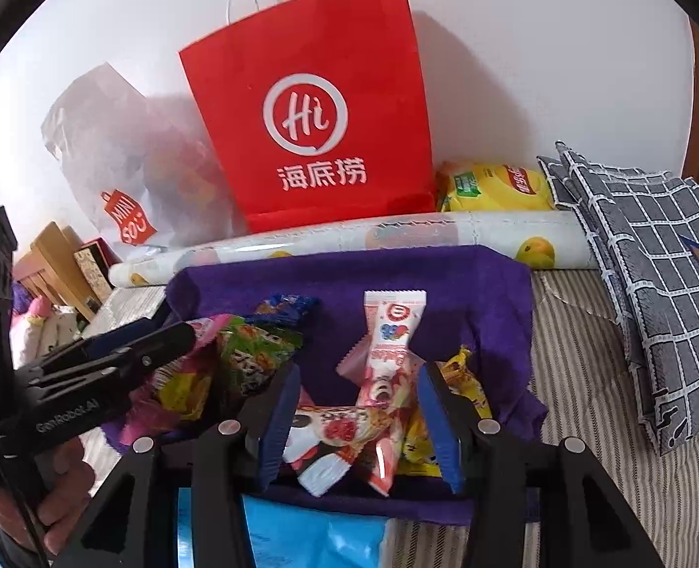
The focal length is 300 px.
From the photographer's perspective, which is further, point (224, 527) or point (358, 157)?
point (358, 157)

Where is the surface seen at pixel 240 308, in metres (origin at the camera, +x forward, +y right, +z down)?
(0.296, -0.111, 0.025)

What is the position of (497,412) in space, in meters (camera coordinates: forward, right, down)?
(0.144, 0.082, 0.071)

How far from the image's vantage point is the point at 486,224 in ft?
0.82

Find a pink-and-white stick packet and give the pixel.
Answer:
(391, 344)

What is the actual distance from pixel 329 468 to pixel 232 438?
7.9 centimetres

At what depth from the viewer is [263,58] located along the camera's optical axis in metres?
0.21

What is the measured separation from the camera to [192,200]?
1.098 ft

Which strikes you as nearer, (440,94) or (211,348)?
(211,348)

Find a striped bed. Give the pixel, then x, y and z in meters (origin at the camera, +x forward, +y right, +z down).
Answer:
(585,368), at (0.176, 0.183, 0.065)

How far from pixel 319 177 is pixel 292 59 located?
0.415 ft

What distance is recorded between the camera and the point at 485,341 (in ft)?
0.65

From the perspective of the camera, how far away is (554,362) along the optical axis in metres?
0.19

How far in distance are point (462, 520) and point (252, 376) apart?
0.549 ft

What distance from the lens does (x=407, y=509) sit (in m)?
0.12

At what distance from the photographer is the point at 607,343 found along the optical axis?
0.18 metres

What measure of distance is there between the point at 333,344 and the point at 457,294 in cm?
11.1

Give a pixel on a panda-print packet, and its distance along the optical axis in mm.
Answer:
(334, 435), 134 mm

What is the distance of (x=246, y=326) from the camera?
0.22m
